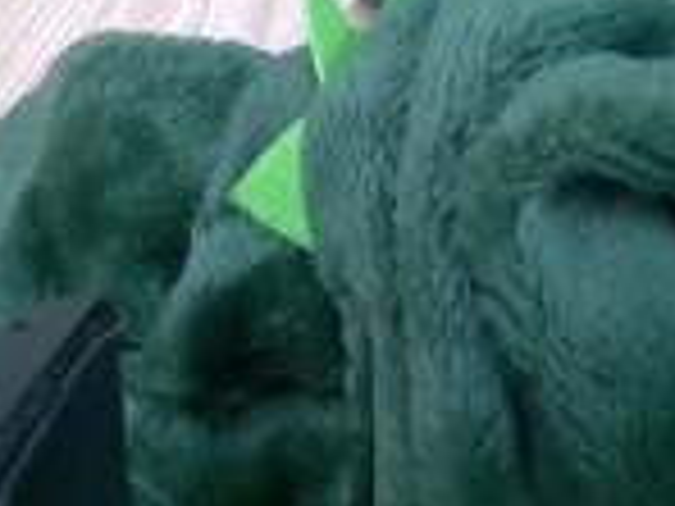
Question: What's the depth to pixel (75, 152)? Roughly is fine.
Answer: 14 centimetres

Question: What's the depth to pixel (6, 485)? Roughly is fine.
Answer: 7 centimetres

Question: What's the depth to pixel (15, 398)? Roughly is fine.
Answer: 8 centimetres

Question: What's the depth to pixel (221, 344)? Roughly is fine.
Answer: 13 centimetres

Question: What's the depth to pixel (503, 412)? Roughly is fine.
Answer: 9 centimetres

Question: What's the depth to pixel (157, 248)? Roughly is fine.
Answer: 14 centimetres

